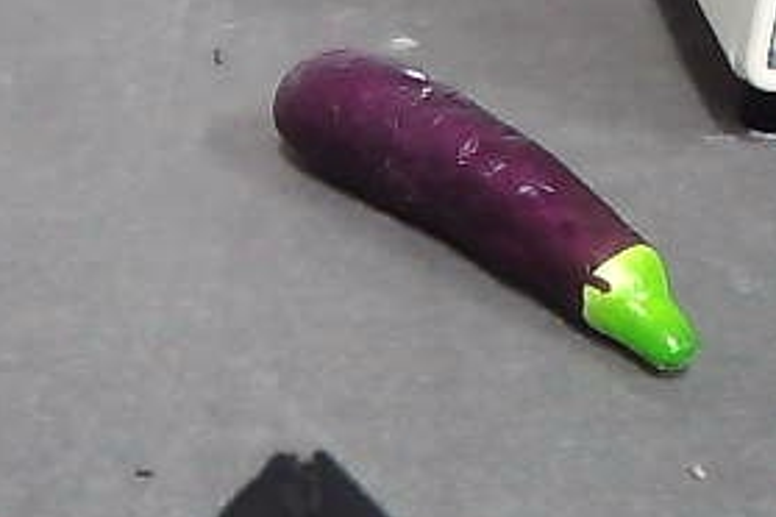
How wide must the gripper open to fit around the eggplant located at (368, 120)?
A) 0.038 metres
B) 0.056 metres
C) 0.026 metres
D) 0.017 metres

A

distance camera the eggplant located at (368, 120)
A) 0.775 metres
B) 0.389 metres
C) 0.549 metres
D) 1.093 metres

B

